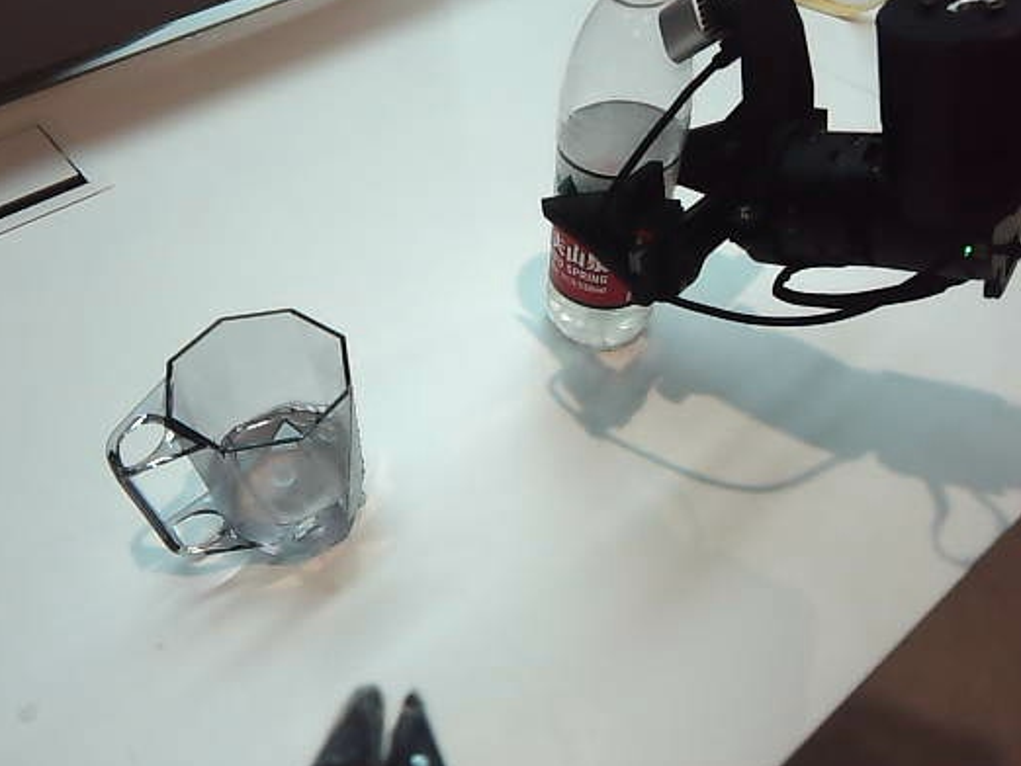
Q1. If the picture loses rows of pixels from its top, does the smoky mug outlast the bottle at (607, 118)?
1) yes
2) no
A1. 1

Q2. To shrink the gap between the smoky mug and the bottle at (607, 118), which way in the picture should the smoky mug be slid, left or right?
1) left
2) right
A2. 2

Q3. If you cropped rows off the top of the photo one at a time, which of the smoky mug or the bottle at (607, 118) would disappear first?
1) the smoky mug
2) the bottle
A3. 2

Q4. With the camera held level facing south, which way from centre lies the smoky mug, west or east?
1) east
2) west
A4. 1

